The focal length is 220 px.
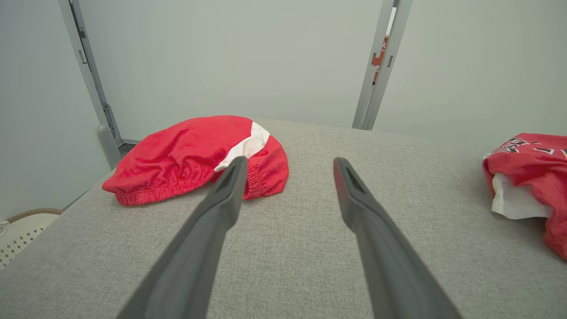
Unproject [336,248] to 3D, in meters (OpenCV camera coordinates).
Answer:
(0.054, 0.097, 0.218)

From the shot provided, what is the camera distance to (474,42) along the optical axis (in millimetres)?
612

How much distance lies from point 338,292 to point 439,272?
0.104 meters

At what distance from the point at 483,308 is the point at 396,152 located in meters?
0.249

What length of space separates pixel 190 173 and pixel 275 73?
536 mm

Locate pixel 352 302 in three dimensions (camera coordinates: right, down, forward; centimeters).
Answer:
(5.9, 12.7, 18.1)

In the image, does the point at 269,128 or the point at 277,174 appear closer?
the point at 277,174

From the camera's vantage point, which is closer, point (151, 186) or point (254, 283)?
point (254, 283)

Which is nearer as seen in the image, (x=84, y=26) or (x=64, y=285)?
(x=64, y=285)

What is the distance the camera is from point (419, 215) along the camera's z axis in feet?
0.848

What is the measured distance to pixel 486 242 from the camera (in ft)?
0.759

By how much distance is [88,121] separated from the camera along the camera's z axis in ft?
1.965

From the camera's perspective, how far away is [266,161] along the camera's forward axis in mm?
275

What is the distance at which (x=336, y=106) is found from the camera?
2.468 feet

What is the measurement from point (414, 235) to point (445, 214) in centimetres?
6.3

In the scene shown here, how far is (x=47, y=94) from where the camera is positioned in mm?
485

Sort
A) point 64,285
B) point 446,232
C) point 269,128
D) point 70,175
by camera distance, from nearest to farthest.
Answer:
point 64,285
point 446,232
point 269,128
point 70,175

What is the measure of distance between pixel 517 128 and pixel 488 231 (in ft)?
2.541

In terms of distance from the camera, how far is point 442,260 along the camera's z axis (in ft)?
0.697

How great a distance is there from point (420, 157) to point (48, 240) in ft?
1.718

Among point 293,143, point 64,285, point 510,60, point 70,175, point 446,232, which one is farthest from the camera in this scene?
point 510,60

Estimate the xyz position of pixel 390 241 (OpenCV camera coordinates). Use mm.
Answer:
(32, 27, 64)

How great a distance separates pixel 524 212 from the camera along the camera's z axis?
0.811ft
